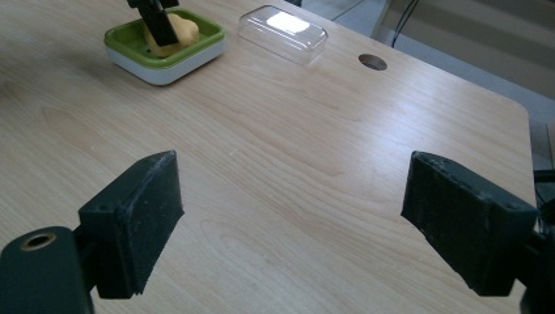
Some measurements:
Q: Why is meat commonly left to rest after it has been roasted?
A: Resting allows the juices to redistribute, so that the meat remains moist when it is carved.
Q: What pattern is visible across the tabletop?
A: The tabletop displays a wood-grain pattern of fine, flowing lines.
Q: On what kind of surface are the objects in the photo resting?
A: The objects are resting on a light-coloured table with a wood-like finish.
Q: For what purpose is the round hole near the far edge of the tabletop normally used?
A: Passing cables through
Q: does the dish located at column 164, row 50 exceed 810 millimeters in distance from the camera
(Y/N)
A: N
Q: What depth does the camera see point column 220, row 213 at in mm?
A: 242
